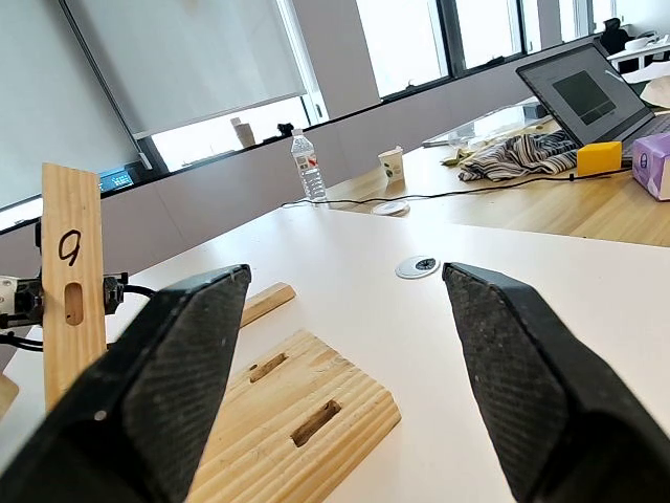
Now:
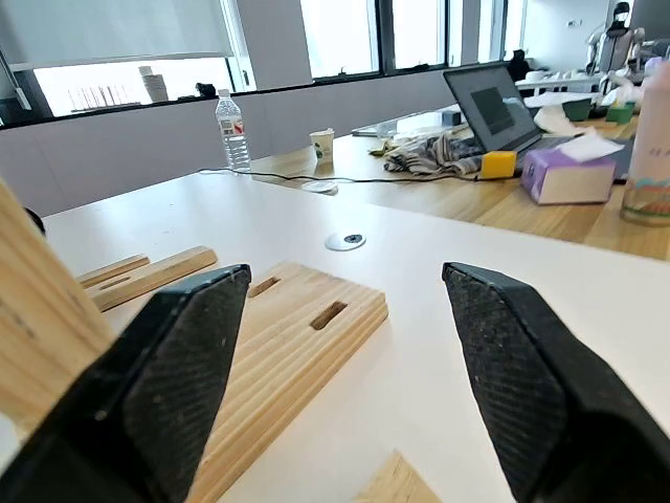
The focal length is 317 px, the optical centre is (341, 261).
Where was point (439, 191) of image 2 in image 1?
[526, 197]
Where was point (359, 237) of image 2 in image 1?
[432, 262]
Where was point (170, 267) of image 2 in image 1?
[255, 305]
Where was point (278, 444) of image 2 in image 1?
out of view
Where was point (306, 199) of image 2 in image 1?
[376, 224]
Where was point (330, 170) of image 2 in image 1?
[402, 188]
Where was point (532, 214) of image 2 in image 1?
[652, 214]
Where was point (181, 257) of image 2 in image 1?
[263, 294]
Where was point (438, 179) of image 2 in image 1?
[523, 183]
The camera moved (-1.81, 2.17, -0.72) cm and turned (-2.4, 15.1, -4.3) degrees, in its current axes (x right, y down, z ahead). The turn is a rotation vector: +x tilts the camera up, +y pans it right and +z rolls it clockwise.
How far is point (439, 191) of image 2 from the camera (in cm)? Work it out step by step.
In image 1: (526, 197)
Lens distortion: small
Corrected for the turn = (526, 197) rotated by (2.4, -15.1, 4.3) degrees = (432, 200)
Disparity in y = 200 - 191 = 9 px, too small to triangulate
Estimated depth ≈ 62.8 cm
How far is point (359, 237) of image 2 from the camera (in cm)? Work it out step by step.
In image 1: (432, 262)
Lens distortion: small
Corrected for the turn = (432, 262) rotated by (2.4, -15.1, 4.3) degrees = (346, 252)
Disparity in y = 252 - 237 = 15 px
Pixels from centre = 252 - 261 = -9 px
Depth = (focal length × move down - pixels from centre × move ahead) / disparity = (317 × 2.17 - (-9) × (-0.72)) / 15 = (687.89 - 6.48) / 15 = 681.41 / 15 = 45.4 cm
